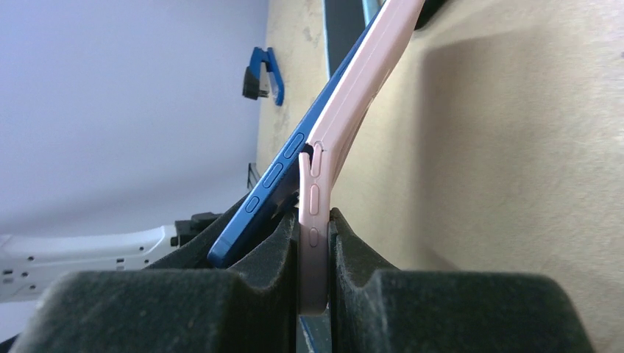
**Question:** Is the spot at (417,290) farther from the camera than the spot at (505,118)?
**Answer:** No

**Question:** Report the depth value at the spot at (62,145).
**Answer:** 0.617 metres

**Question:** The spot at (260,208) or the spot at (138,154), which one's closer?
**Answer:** The spot at (260,208)

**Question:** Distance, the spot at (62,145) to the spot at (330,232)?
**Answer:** 0.720 metres

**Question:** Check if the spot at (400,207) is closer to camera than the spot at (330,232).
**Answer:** No

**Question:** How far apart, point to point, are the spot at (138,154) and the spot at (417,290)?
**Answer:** 0.744 metres

